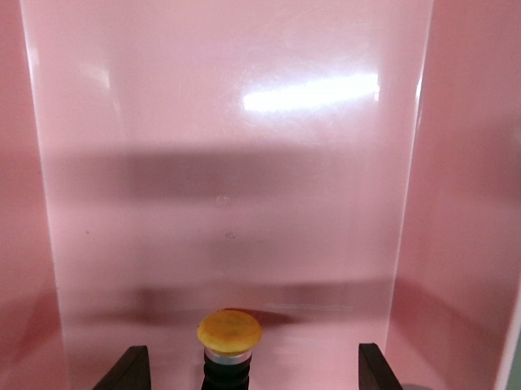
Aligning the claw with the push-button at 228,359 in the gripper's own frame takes 0.7 in to the left and 1.0 in down.
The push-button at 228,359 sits 2.0 in from the gripper's fingertips.
